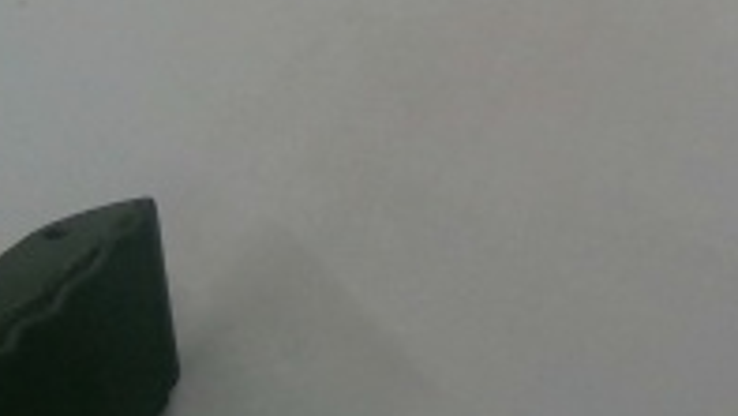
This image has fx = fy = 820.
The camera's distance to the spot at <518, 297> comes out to 9.5 centimeters.
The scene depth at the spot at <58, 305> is 7.2 centimeters.
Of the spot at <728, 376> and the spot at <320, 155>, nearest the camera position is the spot at <728, 376>.
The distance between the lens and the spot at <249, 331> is 9.7 centimeters.
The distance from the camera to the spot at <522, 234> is 9.8 centimeters.
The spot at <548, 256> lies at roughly 9.6 centimeters from the camera.
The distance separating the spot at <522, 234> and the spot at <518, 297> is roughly 0.8 centimeters.
